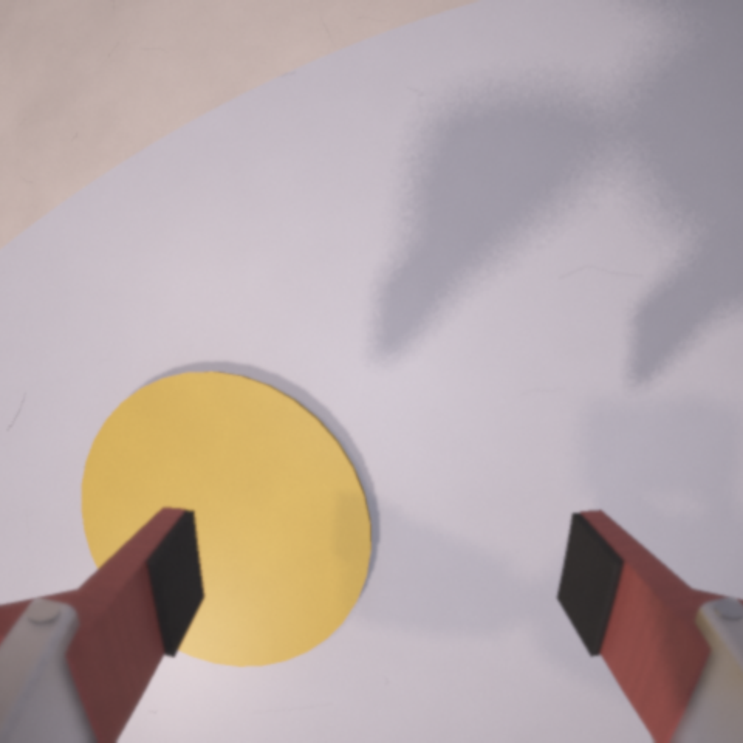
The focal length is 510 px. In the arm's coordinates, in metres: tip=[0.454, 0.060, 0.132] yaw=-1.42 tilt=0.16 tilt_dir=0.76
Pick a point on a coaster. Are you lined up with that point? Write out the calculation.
Coaster: at (246, 506)
Spot straight below the gripper: (395, 490)
Gap right in the image ≈ -0.044 m
Gap up in the image ≈ -0.006 m
Image right, in the arm's axes = (cos(yaw), sin(yaw)) = (cos(-1.42), sin(-1.42)) = (0.150, -0.989)
Image up, in the arm's axes = (-sin(yaw), cos(yaw)) = (0.989, 0.150)
Move = gap right × image right + gap up × image up = -0.044 × (0.150, -0.989) + (-0.006) × (0.989, 0.150) = (-0.013, 0.043) m
New position = tip + move = (0.454, 0.060) + (-0.013, 0.043) = (0.441, 0.103) m
Distance to move = √((-0.013)² + 0.043²) = 0.045 m
Lined up (within 0.02 m)? 0.045 ≥ 0.02, so no
